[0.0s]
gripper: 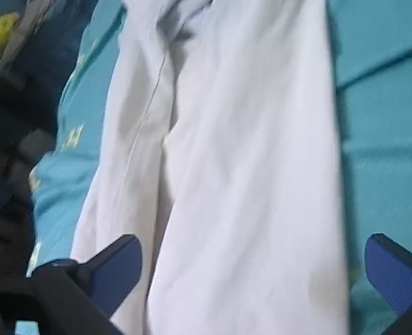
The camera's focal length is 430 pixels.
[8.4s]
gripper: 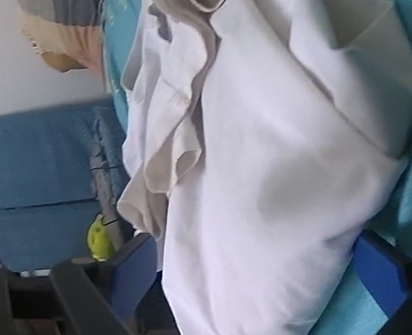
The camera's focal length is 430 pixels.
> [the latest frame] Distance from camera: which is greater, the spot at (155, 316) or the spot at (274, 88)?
the spot at (155, 316)
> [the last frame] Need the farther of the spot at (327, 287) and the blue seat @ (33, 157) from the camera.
the blue seat @ (33, 157)
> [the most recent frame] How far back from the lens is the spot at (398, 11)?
14.2cm
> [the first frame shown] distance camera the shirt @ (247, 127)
28.8cm
